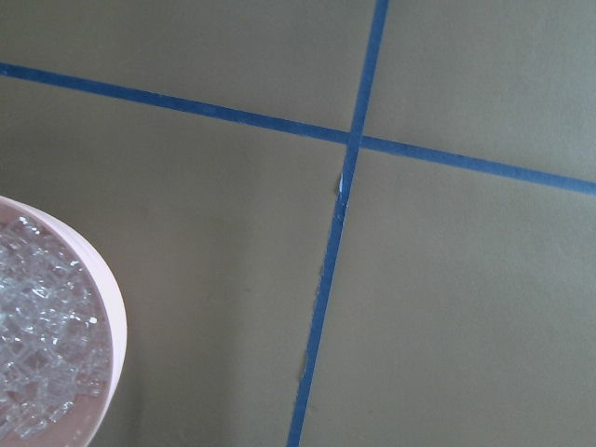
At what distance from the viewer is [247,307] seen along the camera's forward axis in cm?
35.8

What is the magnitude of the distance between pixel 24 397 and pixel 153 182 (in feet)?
0.612

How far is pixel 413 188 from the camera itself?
1.164 feet

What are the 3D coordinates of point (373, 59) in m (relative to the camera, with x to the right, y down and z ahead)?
(0.061, -0.132, 0.350)

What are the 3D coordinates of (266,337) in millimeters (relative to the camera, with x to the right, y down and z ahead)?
(-27, 96, 359)

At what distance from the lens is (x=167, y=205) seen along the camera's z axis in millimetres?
354

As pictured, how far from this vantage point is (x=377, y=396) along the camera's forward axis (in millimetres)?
362

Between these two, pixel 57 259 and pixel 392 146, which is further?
pixel 392 146

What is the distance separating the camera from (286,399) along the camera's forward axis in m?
0.361

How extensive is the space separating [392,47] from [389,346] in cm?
24.7

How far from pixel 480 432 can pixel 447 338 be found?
86 mm

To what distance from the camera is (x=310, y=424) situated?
362 mm

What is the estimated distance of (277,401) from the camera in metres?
0.361

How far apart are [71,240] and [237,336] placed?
15.3 cm

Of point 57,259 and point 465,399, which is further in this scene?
point 465,399

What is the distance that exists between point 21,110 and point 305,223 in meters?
0.249

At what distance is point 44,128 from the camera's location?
35.0cm

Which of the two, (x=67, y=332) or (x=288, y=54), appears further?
(x=288, y=54)

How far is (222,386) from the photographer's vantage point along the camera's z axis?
1.183 ft

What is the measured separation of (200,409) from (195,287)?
0.339 feet

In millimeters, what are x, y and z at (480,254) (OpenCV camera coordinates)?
(150, 27, 358)
